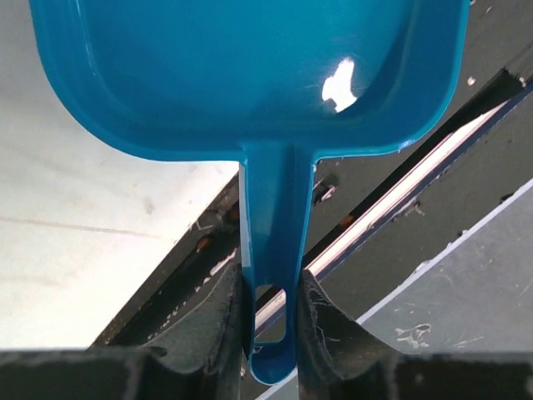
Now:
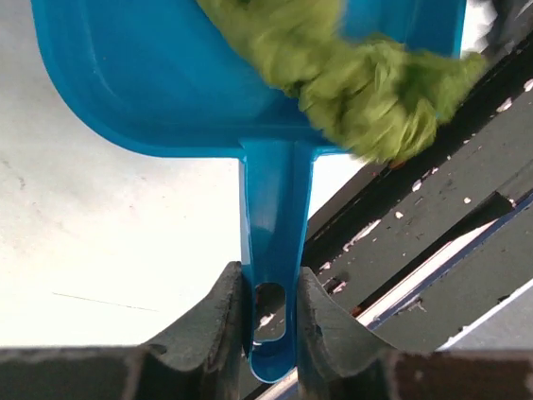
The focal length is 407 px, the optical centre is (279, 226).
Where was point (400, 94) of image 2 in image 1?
out of view
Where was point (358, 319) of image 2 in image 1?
[351, 228]
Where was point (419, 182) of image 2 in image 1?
hidden
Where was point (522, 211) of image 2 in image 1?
[532, 91]
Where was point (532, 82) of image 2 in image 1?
out of view
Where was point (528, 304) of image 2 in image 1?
[532, 203]
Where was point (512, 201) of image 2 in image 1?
[523, 80]
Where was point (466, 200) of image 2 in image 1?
[470, 80]
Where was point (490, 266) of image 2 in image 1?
[494, 160]
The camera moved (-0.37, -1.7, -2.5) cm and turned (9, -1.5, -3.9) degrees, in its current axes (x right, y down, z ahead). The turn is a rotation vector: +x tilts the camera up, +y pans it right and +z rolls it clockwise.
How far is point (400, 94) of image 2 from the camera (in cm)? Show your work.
Same point in image 1: out of view, so can't triangulate
Estimated depth ≈ 10.3 cm
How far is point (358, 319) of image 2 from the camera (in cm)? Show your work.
Same point in image 1: (351, 228)
Lens distortion: small
Without the rotation = (351, 228) rotated by (-9, 1.5, 3.9) degrees = (361, 298)
Parallax in y = 298 - 319 = -21 px
Pixels from centre = 298 - 226 = 72 px
Depth = (focal length · move down - pixels from centre · move ahead) / parallax = (407 · (-1.7) - 72 · (-2.5)) / (-21) = (-691.9 - (-180)) / (-21) = -511.9 / (-21) = 24.4 cm
